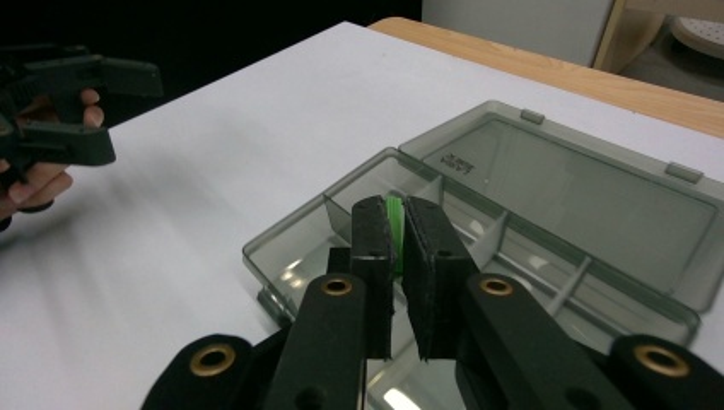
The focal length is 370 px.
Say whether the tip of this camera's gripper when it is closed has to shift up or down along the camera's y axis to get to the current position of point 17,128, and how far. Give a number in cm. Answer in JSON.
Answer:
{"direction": "up", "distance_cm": 5.1}

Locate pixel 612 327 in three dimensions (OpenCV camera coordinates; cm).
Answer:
(13.9, 6.7, 20.3)

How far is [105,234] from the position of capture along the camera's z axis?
303mm

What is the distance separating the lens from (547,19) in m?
1.253

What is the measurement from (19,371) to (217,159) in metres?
0.208

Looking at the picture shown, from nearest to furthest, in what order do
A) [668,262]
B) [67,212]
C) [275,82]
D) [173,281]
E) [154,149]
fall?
[668,262] → [173,281] → [67,212] → [154,149] → [275,82]

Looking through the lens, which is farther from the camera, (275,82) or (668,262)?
(275,82)

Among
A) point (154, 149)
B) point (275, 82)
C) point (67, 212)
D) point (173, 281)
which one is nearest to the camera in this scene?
point (173, 281)

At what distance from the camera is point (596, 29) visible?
1193mm

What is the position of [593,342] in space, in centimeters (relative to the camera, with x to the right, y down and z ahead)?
(12.6, 7.4, 19.9)

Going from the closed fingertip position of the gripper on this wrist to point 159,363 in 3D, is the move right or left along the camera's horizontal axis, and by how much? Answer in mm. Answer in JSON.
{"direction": "left", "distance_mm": 130}

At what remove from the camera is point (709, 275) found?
20.3 cm

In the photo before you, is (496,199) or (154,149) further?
(154,149)

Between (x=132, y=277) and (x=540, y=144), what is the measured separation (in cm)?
33.6

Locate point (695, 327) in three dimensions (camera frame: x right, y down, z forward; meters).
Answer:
(0.147, 0.053, 0.162)

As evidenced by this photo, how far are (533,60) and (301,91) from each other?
0.283 metres

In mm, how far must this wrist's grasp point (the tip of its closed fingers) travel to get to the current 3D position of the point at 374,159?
158

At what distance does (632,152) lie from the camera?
0.278 meters

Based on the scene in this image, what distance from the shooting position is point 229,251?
275 mm

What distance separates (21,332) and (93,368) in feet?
0.231

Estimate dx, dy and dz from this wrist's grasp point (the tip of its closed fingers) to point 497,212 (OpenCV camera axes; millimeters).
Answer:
(74, -4, 110)

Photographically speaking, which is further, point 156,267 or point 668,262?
point 156,267

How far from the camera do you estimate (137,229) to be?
11.93 inches

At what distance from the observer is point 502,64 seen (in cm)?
44.9

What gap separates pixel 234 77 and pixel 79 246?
0.888 feet

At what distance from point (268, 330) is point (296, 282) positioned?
0.035 metres

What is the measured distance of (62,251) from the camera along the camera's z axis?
0.295 meters
